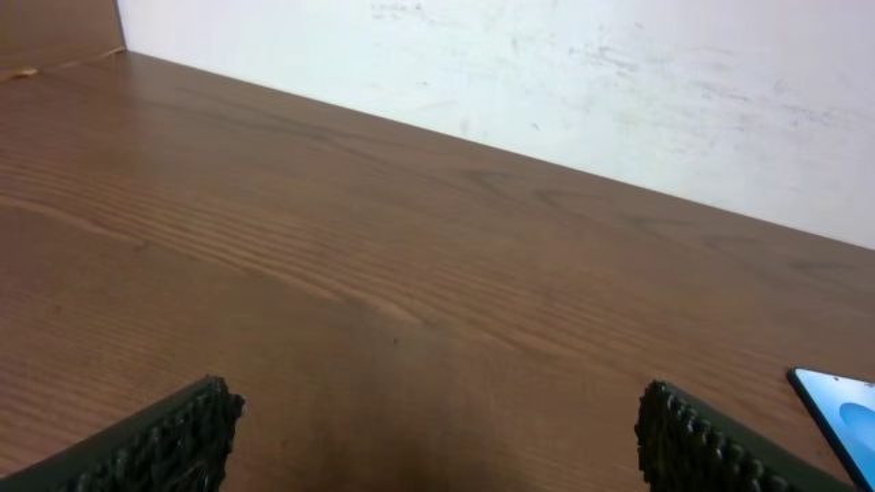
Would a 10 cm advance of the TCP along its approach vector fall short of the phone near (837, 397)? Yep
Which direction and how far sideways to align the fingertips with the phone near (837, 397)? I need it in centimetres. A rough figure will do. Right by 30 cm
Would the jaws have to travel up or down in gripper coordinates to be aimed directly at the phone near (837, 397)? Down
